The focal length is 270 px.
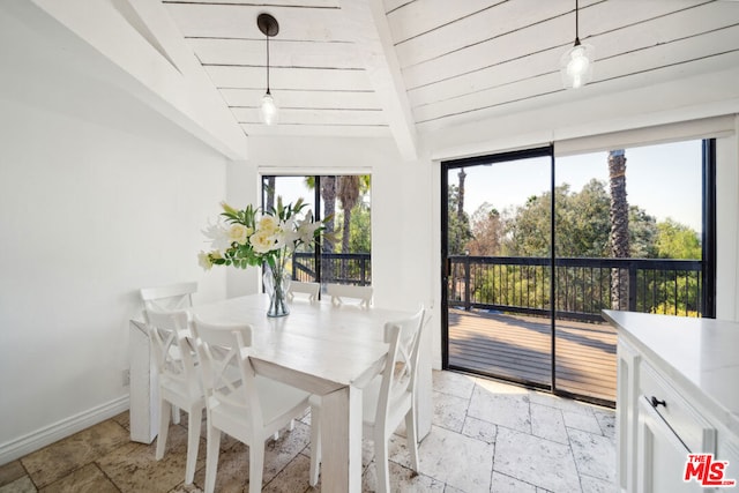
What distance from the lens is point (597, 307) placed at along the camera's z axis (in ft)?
10.0

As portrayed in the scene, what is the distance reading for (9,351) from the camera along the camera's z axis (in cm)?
159

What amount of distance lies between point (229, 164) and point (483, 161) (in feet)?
8.66

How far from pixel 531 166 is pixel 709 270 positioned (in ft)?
4.50

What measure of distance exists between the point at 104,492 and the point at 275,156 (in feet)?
8.93

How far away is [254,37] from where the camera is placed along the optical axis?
1901 millimetres

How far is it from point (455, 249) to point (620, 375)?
171 cm

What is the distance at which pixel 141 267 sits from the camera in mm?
2193

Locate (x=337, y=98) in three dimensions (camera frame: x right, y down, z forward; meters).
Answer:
(-0.28, -1.29, 2.39)

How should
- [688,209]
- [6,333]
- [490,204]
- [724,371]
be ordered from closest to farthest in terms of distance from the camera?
[724,371], [6,333], [688,209], [490,204]

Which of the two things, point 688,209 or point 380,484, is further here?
point 688,209

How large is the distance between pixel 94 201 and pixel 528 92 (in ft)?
10.7

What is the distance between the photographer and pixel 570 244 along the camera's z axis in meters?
2.64

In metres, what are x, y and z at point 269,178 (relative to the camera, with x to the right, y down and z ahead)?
(-1.16, -0.79, 3.17)

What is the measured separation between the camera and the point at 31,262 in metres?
1.66

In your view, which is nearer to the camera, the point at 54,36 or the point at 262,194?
the point at 54,36

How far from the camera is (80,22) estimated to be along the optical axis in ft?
4.04

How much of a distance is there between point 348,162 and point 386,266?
117cm

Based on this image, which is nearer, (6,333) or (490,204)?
(6,333)

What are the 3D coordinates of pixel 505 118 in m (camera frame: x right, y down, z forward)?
(1.16, -1.09, 2.33)

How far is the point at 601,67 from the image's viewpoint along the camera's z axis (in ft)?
5.95

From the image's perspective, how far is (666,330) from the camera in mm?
1070

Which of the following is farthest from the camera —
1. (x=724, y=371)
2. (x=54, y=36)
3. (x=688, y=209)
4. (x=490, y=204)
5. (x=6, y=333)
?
(x=490, y=204)
